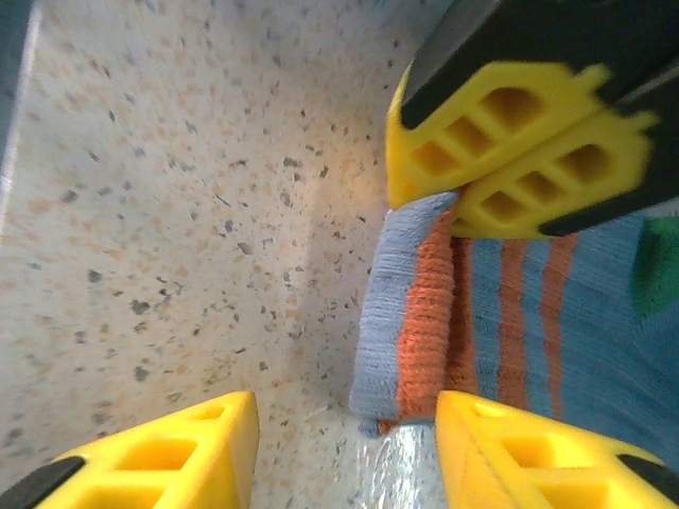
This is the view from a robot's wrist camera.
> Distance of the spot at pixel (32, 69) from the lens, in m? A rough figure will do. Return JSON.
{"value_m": 0.10}
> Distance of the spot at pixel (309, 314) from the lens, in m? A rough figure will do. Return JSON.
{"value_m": 0.12}
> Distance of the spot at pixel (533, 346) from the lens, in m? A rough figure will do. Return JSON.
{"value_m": 0.14}
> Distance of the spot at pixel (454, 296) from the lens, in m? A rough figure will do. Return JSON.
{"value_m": 0.12}
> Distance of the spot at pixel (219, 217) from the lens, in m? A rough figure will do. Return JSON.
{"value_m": 0.11}
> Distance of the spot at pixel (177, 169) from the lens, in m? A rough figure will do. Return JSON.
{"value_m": 0.11}
